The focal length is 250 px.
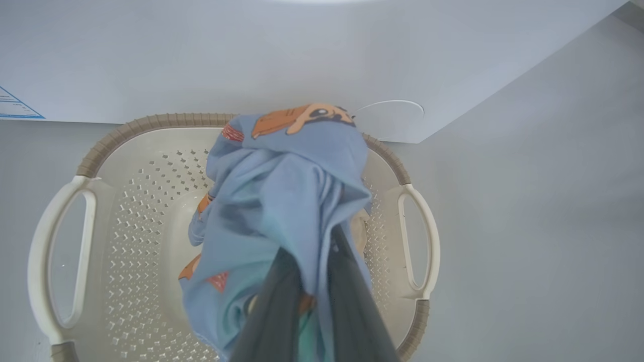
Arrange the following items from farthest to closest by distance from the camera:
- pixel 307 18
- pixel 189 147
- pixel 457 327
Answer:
pixel 457 327 > pixel 189 147 > pixel 307 18

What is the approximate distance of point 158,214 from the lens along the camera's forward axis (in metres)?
0.272

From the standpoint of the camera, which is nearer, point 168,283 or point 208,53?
point 208,53

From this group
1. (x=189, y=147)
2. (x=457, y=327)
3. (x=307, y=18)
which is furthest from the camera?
(x=457, y=327)

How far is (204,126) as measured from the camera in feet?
0.720

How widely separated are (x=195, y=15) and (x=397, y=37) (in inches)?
6.26

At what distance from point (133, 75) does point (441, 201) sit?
0.468m

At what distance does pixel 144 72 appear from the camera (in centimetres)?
21.7

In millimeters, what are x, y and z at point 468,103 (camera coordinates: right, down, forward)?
(189, -117, 310)

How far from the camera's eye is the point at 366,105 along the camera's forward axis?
0.299 meters

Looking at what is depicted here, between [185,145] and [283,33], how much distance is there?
0.135 metres

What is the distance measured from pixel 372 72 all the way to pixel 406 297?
0.232 meters

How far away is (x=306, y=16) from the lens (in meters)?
0.179

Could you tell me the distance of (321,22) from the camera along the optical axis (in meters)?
0.185

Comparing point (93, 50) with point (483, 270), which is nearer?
point (93, 50)

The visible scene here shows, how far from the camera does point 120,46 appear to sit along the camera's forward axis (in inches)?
7.33

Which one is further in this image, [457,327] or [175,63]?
[457,327]

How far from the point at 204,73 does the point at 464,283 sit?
0.476 meters

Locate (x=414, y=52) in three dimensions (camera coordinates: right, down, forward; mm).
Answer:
(85, -130, 220)

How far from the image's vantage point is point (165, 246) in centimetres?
29.6

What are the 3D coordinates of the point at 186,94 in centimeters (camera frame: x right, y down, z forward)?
(-14.2, -10.4, 25.0)

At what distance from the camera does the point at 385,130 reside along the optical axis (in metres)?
0.366
